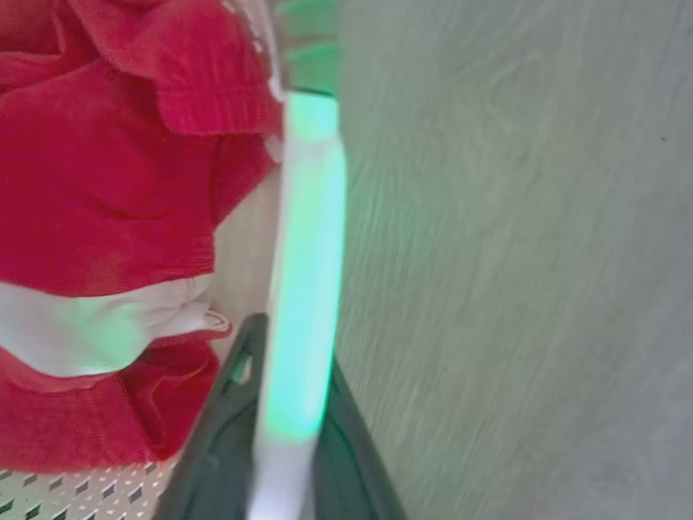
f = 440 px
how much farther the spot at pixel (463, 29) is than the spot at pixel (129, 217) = 5.1 inches
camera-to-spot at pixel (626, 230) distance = 12.4 inches
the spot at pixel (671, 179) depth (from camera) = 12.1 inches
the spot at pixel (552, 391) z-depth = 13.6 inches
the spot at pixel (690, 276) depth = 12.7 inches
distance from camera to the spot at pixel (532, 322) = 13.0 inches
